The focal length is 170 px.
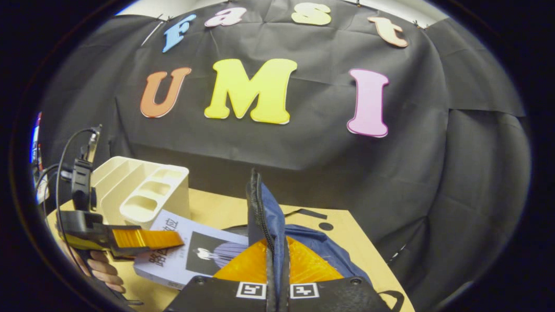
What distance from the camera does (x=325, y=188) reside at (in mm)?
639

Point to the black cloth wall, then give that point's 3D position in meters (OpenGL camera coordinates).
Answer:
(415, 182), at (0.558, -0.095, -0.519)

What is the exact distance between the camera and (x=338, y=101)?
0.561 meters

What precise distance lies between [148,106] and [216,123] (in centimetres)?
44.7

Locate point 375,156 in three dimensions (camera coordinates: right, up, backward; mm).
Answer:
(364, 9, -564)

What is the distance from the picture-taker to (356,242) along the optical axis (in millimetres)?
448

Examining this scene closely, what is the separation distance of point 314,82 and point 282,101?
0.146m

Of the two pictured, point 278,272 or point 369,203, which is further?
point 369,203

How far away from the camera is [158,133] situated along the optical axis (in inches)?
26.77

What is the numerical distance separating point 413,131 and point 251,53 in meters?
0.739

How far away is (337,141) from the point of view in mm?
580

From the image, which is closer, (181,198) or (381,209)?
(181,198)

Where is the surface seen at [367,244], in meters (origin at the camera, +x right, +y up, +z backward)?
(0.300, -0.315, -0.429)

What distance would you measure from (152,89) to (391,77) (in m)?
1.098

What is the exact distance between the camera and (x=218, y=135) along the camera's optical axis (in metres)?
0.657

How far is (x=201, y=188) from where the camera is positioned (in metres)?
0.709

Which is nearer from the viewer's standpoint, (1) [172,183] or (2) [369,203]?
(1) [172,183]

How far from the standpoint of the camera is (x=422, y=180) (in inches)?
19.87
